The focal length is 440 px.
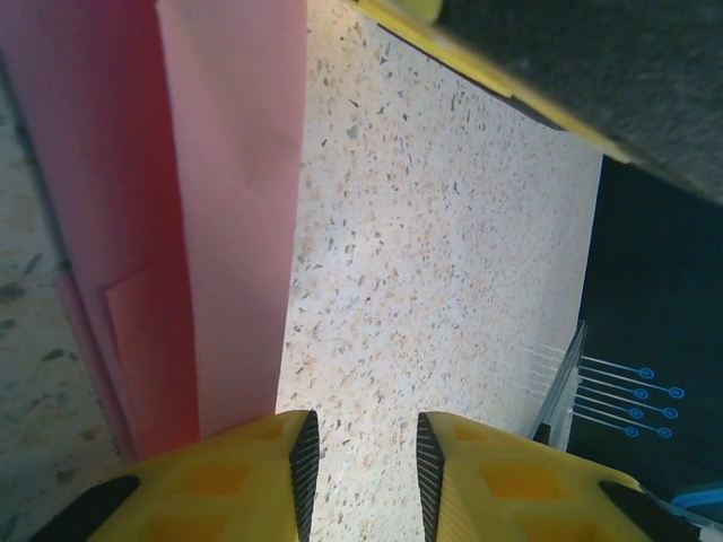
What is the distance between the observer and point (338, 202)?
0.118 m

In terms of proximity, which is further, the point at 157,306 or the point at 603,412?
the point at 603,412

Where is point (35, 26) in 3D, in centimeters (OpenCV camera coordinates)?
(-4.2, -3.2, 5.6)

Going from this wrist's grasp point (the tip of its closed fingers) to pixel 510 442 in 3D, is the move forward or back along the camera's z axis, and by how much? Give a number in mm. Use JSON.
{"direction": "back", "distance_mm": 20}

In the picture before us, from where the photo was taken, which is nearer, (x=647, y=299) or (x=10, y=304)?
(x=10, y=304)

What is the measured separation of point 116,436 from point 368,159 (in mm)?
90

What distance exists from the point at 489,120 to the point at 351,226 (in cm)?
10.6

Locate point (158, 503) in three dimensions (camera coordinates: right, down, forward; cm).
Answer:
(-2.6, 3.0, 5.7)

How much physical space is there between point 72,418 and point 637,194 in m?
0.621

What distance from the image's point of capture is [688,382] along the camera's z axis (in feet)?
1.933

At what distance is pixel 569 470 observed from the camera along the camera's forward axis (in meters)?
0.064

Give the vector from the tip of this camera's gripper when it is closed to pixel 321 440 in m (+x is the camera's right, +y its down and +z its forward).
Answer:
(-0.013, 0.017, 0.040)

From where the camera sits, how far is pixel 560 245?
382 mm

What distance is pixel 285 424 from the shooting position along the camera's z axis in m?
0.080

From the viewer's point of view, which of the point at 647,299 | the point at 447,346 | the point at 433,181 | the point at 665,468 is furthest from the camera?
the point at 665,468

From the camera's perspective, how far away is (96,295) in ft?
0.229

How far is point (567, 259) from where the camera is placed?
0.422 metres

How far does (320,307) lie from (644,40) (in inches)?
3.77

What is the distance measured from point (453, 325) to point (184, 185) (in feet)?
0.517

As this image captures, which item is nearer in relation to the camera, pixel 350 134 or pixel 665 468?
pixel 350 134

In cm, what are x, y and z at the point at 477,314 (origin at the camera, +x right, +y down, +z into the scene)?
(6.1, 2.3, 23.0)

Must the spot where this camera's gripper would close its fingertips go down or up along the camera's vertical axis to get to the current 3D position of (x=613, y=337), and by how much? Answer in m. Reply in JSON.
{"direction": "down", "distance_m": 0.061}

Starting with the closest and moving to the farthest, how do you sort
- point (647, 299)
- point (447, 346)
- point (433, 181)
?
point (433, 181)
point (447, 346)
point (647, 299)

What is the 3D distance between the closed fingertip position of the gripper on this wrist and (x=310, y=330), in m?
0.034

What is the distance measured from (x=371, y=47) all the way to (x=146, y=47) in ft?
0.230

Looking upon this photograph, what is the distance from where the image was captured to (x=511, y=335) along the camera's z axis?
11.81 inches

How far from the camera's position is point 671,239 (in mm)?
538
